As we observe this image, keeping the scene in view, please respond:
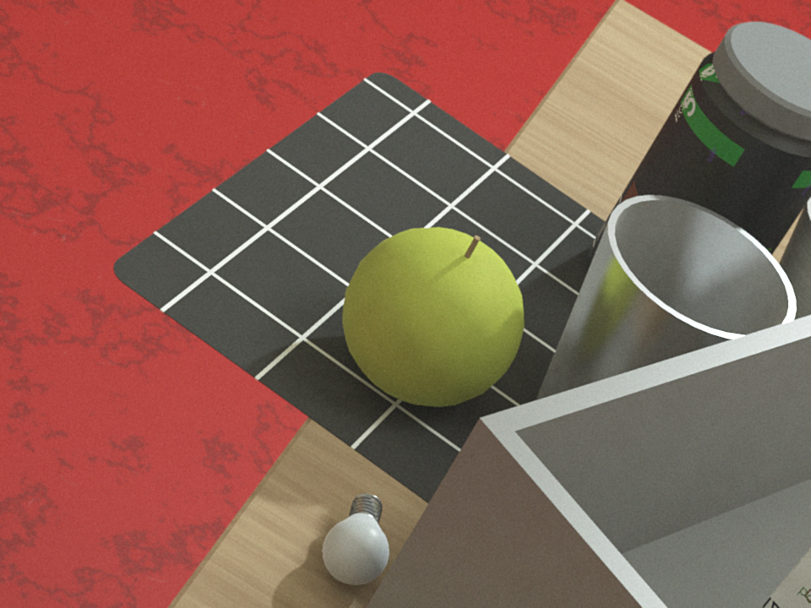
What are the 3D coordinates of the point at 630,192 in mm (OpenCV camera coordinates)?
(102, -51, 1019)

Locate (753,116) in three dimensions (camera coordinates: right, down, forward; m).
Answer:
(0.149, -0.080, 0.960)

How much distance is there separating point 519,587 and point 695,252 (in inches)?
9.93

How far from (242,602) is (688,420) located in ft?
0.59

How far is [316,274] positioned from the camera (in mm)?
964

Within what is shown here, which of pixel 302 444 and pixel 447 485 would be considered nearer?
pixel 447 485

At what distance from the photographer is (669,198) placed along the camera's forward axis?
93.8 centimetres

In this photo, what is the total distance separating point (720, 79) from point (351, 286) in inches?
7.54

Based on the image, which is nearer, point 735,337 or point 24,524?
point 735,337

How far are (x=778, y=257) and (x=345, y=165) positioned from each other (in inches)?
9.36

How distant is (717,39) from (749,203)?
6.274 feet

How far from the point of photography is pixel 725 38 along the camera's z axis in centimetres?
97.5

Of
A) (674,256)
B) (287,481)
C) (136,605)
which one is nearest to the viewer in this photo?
(287,481)

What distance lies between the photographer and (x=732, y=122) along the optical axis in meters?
0.96

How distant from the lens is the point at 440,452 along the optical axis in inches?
35.88

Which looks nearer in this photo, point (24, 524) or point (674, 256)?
point (674, 256)

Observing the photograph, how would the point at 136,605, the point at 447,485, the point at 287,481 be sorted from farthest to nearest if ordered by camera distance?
the point at 136,605
the point at 287,481
the point at 447,485

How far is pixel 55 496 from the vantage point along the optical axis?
1812 mm

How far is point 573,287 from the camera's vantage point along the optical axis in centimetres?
103.4

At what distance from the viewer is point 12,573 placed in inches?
68.27

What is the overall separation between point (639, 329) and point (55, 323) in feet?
3.76

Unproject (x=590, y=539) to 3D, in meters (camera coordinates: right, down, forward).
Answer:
(0.059, 0.075, 0.720)

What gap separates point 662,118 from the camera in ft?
3.88
